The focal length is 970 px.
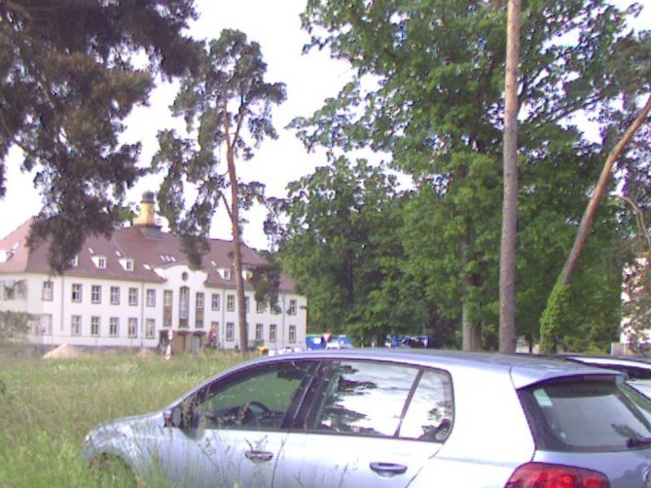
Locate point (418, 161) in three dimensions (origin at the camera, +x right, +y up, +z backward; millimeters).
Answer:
(4954, 4322, -56277)

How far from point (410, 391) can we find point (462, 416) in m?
0.40

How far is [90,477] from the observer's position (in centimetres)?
496

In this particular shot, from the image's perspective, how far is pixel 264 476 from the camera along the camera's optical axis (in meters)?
5.25

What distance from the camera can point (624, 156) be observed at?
181 ft

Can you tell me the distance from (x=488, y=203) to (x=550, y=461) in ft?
166

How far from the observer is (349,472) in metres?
5.19

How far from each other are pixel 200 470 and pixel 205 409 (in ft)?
1.07

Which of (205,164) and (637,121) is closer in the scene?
(637,121)

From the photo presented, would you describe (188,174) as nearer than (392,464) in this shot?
No

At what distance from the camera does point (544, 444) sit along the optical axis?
4755 millimetres

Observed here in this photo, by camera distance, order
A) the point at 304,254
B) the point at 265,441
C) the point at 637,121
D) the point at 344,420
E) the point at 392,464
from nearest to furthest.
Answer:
1. the point at 265,441
2. the point at 392,464
3. the point at 344,420
4. the point at 637,121
5. the point at 304,254

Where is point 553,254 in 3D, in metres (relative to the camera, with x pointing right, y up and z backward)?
(13.08, -0.71, -60.27)

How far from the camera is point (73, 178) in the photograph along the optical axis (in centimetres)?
1057

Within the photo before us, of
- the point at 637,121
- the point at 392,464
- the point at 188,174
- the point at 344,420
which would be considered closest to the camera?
the point at 392,464

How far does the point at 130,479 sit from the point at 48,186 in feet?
16.9

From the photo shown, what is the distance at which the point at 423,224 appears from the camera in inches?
2279

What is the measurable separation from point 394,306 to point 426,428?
74062 millimetres

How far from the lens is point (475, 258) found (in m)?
54.3

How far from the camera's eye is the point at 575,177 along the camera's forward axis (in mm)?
58696

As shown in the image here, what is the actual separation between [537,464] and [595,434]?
33cm

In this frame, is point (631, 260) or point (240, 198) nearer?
point (631, 260)

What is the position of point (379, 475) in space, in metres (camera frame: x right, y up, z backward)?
(0.28, -1.18, -5.11)
